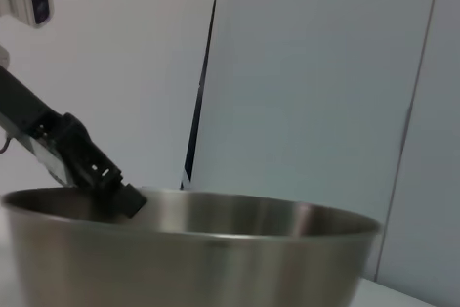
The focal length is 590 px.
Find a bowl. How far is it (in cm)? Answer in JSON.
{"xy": [188, 301], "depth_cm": 27.7}
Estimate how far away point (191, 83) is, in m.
0.936
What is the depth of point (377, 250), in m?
0.703
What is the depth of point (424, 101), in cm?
65.5
